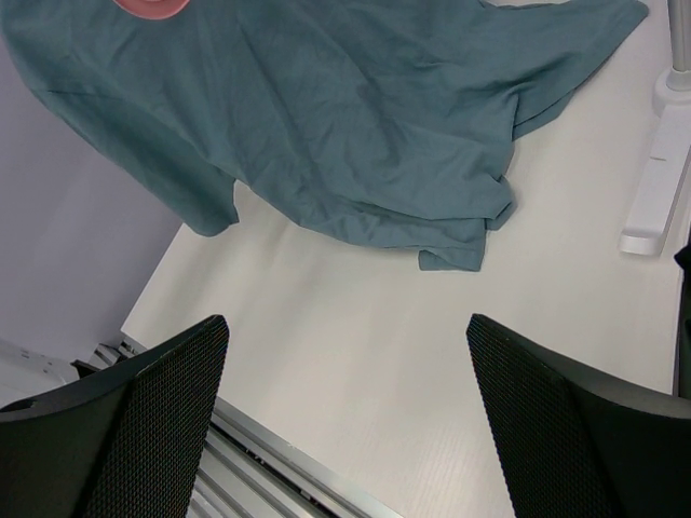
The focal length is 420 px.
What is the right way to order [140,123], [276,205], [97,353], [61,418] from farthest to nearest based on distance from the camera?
[97,353]
[276,205]
[140,123]
[61,418]

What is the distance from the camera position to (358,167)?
531 millimetres

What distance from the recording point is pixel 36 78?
1.260ft

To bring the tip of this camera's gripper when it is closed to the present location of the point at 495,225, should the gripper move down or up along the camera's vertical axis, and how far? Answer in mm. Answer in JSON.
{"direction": "up", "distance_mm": 60}

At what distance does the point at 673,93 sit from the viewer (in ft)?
1.264

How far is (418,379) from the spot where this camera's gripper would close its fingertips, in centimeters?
29.7

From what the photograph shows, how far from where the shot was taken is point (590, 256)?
382 millimetres

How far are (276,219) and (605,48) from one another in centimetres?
48.6

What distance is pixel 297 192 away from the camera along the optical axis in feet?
1.725

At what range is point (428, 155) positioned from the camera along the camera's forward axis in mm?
517

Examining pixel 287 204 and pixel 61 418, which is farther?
pixel 287 204

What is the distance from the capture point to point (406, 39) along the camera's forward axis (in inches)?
21.93

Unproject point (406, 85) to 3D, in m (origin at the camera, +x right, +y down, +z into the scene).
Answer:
(0.074, -0.231, 0.547)

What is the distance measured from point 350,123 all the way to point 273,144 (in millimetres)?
102

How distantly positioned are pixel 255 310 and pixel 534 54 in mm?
496

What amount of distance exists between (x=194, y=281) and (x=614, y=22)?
0.695 meters

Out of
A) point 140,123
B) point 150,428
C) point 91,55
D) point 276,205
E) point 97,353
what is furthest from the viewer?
point 97,353

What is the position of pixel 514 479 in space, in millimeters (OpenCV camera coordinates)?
(42, 55, 107)

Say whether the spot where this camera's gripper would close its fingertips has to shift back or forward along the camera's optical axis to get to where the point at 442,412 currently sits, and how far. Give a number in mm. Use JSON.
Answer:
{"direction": "forward", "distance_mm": 243}

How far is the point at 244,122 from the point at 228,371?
33.0 centimetres

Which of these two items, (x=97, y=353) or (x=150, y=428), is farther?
(x=97, y=353)

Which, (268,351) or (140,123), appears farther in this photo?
(268,351)

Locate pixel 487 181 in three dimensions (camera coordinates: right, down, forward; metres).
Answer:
(0.148, -0.088, 0.453)

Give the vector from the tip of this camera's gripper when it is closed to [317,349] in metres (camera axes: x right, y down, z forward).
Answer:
(-0.037, 0.084, 0.363)

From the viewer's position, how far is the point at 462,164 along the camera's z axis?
0.486 metres

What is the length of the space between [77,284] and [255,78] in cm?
55.9

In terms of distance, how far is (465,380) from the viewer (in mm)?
394
